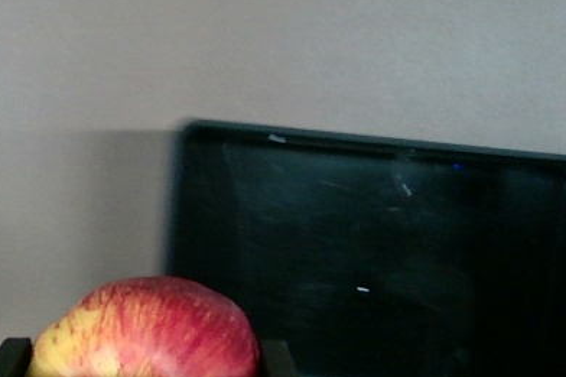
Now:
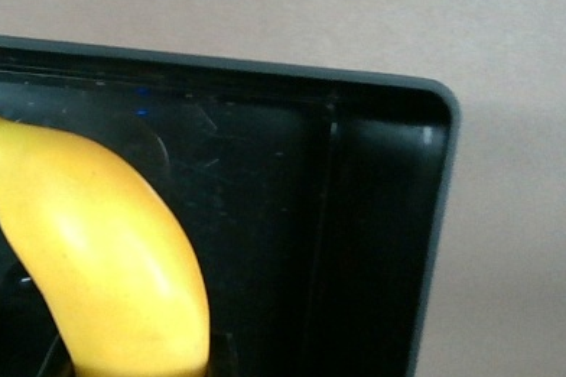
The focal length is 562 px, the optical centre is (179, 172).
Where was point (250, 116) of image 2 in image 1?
[513, 175]
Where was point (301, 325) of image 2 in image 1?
[539, 316]
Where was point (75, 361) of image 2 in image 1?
on the gripper
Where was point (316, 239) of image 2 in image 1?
[552, 257]
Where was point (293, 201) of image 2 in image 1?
[538, 231]
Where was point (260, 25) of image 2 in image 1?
[521, 115]
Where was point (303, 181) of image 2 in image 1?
[545, 218]
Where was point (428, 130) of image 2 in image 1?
out of view
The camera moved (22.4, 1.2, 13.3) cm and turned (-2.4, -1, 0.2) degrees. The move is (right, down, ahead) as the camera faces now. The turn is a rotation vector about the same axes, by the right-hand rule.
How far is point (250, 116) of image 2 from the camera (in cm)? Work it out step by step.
Same point in image 1: (513, 175)
Lens distortion: small
Without the rotation = (513, 175) rotated by (2.4, 1, -0.2) degrees = (527, 150)
Shift in x = 527 - 250 = 277 px
Pixels from centre = 527 - 179 = 348 px
Depth = (focal length * move right - pixels from centre * move ahead) / shift = (562 * 22.4 - 348 * 13.3) / 277 = (12588.8 - 4628.4) / 277 = 7960.4 / 277 = 28.7 cm
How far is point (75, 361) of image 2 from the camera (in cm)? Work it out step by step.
Same point in image 1: it moves with the camera, so can't triangulate
Depth: about 13.8 cm
